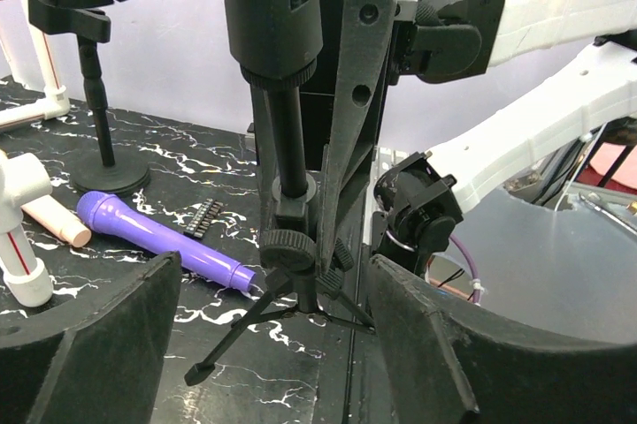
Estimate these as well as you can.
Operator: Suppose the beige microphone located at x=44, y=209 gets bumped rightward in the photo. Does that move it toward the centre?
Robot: Yes.
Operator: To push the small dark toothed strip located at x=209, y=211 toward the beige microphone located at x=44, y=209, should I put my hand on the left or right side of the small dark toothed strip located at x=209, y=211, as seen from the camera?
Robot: Right.
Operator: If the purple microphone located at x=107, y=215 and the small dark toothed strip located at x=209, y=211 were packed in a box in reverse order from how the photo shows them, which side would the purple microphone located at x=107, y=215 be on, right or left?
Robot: Right.
